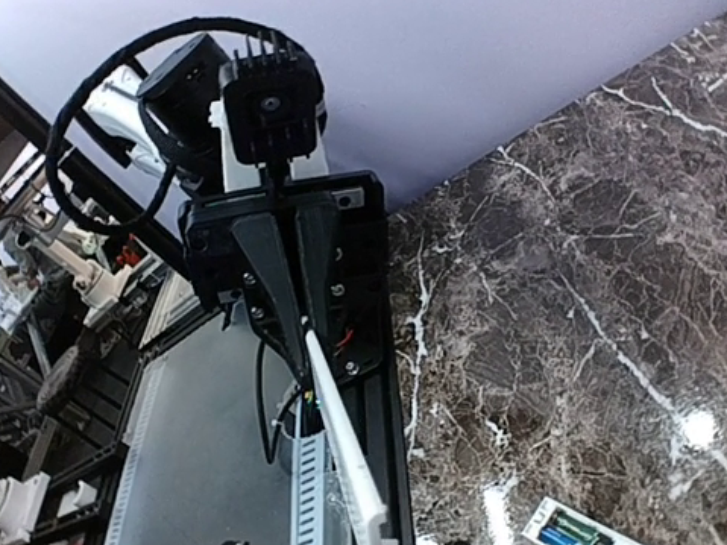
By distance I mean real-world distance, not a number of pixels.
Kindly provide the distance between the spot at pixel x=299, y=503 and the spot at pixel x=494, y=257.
31 centimetres
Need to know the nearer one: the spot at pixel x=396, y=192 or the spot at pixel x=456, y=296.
the spot at pixel x=456, y=296
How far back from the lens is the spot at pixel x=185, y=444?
65 centimetres
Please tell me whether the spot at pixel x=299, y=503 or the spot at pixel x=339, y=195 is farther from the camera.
the spot at pixel x=299, y=503
